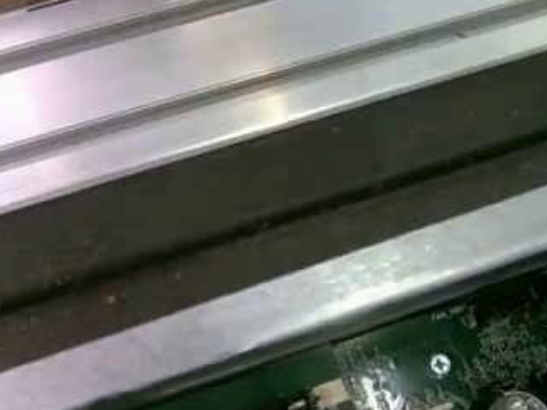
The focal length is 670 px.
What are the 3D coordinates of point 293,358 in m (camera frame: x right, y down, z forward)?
(0.006, 0.047, 0.207)

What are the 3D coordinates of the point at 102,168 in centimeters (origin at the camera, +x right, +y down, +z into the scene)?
(-6.1, -1.3, 23.7)

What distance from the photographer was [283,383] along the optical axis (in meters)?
0.203

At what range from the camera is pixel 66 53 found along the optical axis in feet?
0.835

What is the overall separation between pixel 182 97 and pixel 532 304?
0.463 ft

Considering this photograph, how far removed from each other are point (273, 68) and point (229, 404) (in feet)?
0.428

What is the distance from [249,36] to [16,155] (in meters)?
0.101

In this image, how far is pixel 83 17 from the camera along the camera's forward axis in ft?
0.858

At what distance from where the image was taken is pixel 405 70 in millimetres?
272

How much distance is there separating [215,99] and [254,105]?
0.049ft

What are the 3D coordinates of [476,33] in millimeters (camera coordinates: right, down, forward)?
(79, -67, 283)

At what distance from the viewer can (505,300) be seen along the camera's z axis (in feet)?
0.742

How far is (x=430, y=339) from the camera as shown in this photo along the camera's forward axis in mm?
217

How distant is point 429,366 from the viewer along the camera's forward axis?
213 mm

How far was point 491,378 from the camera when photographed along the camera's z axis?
216 millimetres

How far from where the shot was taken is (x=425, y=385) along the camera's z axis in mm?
211
